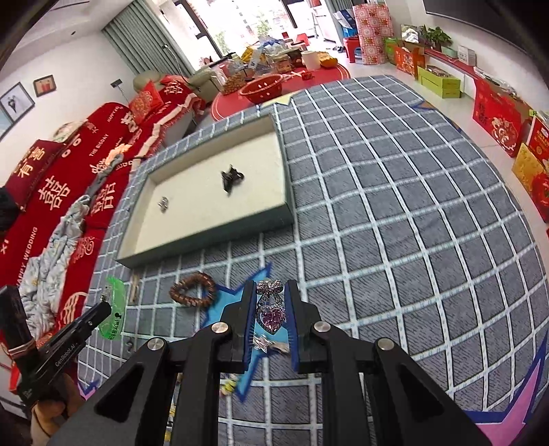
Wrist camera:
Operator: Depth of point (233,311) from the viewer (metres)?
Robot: approx. 0.087 m
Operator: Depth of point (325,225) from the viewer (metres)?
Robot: approx. 0.207 m
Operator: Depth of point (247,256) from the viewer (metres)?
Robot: approx. 0.226 m
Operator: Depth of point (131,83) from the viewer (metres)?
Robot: approx. 2.005 m
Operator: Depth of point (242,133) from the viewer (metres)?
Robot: approx. 0.339 m
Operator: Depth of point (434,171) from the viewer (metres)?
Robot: approx. 0.183 m
